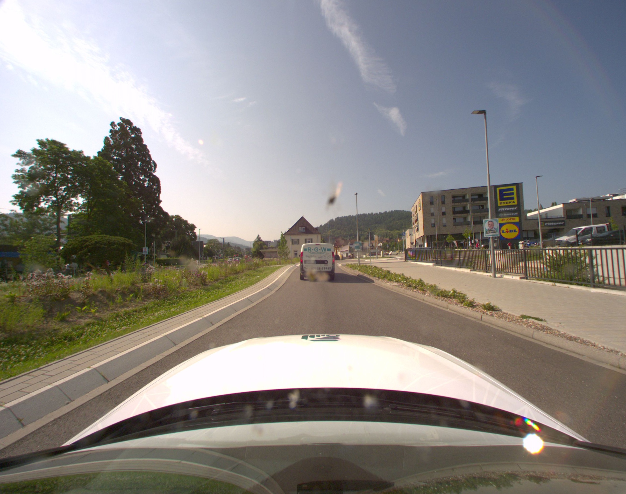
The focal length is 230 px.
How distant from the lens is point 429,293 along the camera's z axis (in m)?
7.37

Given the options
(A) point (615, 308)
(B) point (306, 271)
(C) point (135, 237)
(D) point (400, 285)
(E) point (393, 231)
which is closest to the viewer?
(A) point (615, 308)

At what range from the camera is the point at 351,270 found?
1558 cm

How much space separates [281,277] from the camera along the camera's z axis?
472 inches

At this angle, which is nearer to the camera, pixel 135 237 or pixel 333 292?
pixel 333 292

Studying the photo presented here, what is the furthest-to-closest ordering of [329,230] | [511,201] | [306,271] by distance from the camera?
[329,230] > [511,201] > [306,271]

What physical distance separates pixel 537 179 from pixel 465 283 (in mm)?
25698

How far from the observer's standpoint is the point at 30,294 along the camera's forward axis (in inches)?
216

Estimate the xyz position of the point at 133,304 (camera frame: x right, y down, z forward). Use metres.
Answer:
(-5.02, 1.58, 6.39)

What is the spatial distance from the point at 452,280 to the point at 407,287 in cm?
347

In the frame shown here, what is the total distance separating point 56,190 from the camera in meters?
28.9

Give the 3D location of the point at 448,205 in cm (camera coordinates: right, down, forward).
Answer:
(3594, -1084, 6425)

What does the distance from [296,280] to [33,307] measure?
8068mm

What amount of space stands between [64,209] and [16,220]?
190ft

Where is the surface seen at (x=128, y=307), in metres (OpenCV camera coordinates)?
(-4.89, 1.58, 6.07)

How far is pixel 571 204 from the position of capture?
57.0 m

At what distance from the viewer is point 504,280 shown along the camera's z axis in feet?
31.8

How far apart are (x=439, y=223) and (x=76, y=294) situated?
71.4 metres

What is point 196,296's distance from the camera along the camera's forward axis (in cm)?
782

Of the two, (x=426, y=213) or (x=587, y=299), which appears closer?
(x=587, y=299)

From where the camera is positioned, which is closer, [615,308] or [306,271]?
[615,308]

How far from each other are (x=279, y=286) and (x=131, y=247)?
691cm

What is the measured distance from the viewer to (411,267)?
1778cm
